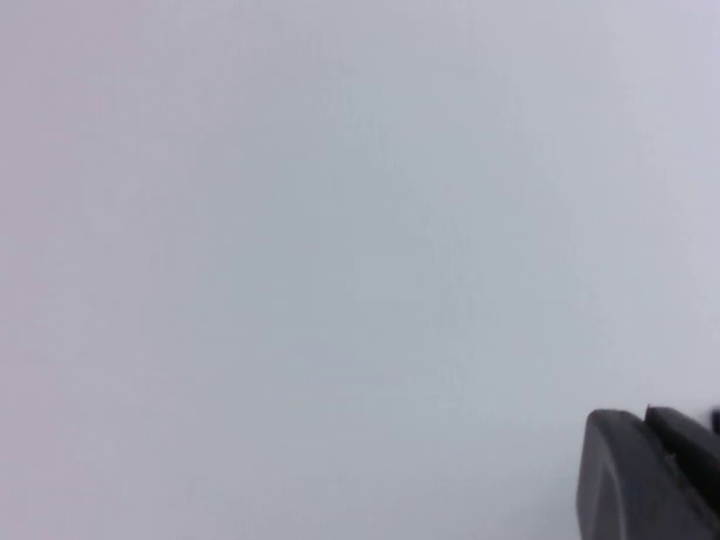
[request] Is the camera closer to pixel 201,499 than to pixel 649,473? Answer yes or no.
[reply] no
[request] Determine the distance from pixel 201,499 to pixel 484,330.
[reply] The distance from pixel 201,499 to pixel 484,330 is 26 cm.
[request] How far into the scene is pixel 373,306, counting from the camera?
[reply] Pixel 373,306 appears at a camera distance of 55 cm.
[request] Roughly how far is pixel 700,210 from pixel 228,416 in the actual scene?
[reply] From pixel 700,210 to pixel 228,416 it is 40 cm.
